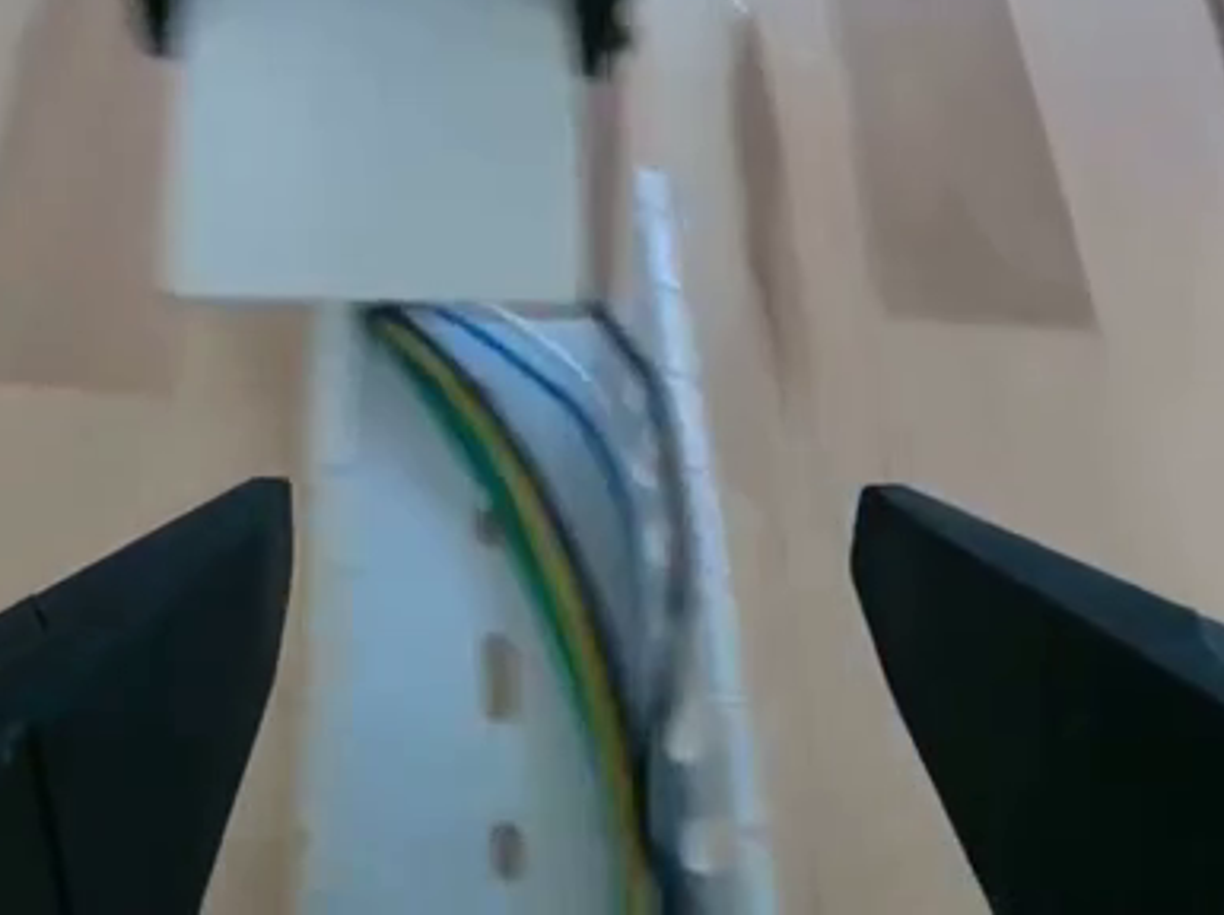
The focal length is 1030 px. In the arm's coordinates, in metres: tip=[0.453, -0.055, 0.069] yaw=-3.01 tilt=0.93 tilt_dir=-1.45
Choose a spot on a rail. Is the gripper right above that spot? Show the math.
Rail: pixel (414, 694)
Spot straight below the gripper: (545, 711)
Gap right in the image: about -0.022 m
Gap up in the image: about 0.003 m
Image right, in the arm's axes = (cos(yaw), sin(yaw)) = (cos(-3.01), sin(-3.01)) = (-0.991, -0.131)
Image up, in the arm's axes = (-sin(yaw), cos(yaw)) = (0.131, -0.991)
Move = gap right * image right + gap up * image up = -0.022 * (-0.991, -0.131) + 0.003 * (0.131, -0.991) = (0.022, 0.000) m
Target = tip + move = (0.453, -0.055) + (0.022, 0.000) = (0.475, -0.055) m
Length of the move = sqrt(0.022^2 + 0.000^2) = 0.022 m
Lined up (within 0.02 m)? 0.022 >= 0.02, so no
